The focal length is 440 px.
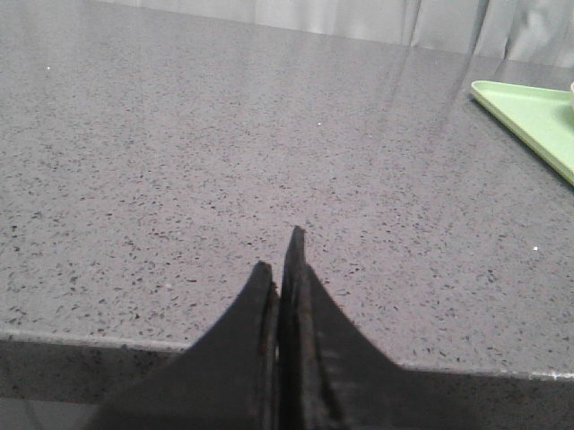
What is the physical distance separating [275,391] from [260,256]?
0.125 meters

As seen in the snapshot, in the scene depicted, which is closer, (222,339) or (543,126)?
(222,339)

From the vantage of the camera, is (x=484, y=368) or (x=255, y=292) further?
(x=484, y=368)

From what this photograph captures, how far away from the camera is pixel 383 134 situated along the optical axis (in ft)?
1.237

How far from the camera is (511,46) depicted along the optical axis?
0.750 meters

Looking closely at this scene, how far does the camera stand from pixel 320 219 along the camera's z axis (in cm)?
25.3

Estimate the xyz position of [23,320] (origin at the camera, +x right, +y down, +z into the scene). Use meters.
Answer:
(-0.100, 0.047, 0.167)

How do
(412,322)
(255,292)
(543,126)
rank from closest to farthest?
1. (255,292)
2. (412,322)
3. (543,126)

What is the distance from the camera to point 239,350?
74 millimetres

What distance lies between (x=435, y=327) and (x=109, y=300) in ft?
0.454

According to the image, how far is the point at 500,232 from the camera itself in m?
0.267

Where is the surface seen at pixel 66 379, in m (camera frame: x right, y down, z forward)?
(-0.084, 0.071, 0.170)

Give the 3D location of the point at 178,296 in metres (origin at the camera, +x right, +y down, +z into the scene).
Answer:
(-0.047, 0.043, 0.188)

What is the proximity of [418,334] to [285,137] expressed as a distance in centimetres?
19.7

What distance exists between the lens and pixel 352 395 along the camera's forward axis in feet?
0.204

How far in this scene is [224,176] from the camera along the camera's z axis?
0.918 feet

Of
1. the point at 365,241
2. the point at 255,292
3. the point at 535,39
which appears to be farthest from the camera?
the point at 535,39

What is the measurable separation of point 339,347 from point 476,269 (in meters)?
0.181

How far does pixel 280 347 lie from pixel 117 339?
0.286 ft

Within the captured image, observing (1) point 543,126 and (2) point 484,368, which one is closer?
(2) point 484,368

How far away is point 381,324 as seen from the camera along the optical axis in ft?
0.622

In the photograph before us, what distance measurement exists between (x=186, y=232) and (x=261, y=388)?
16.5cm

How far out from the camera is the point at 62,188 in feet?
0.804
